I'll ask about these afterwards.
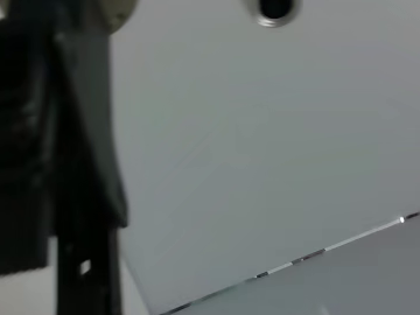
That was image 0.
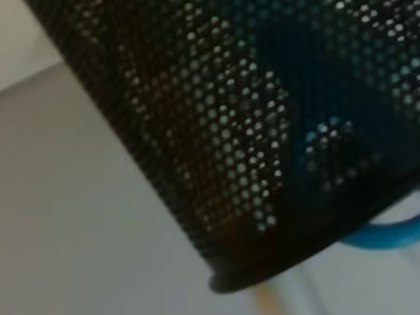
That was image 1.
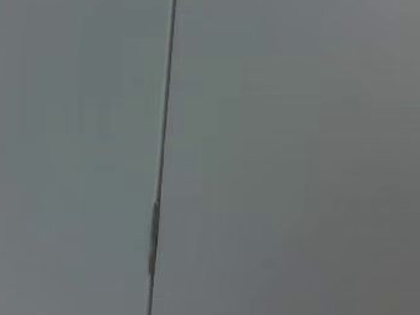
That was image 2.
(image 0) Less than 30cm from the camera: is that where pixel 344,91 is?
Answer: No.
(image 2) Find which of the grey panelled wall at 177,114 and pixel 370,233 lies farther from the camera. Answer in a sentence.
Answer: Between pixel 370,233 and the grey panelled wall at 177,114, the one that lies farther from the camera is the grey panelled wall at 177,114.
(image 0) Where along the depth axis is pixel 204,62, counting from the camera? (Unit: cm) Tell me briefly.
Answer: From the lens, pixel 204,62 is about 75.8cm away.
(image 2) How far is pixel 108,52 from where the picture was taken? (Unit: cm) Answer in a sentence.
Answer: From the look of it, pixel 108,52 is 52.4cm from the camera.
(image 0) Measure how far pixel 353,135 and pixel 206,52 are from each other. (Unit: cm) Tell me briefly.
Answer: Pixel 353,135 and pixel 206,52 are 19.3cm apart.
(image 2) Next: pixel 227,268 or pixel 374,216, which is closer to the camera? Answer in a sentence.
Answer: Of pixel 227,268 and pixel 374,216, the lower depth value goes to pixel 374,216.
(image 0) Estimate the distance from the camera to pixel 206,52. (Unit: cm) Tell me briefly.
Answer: Pixel 206,52 sits 75.4cm from the camera.
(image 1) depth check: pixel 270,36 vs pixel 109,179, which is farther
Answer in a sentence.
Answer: Between pixel 270,36 and pixel 109,179, the one lying at greater depth is pixel 109,179.
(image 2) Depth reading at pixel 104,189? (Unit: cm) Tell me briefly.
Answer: Pixel 104,189 is at a depth of 52.3cm.
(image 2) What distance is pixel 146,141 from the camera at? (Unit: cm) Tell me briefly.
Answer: The estimated depth of pixel 146,141 from the camera is 49.7cm.
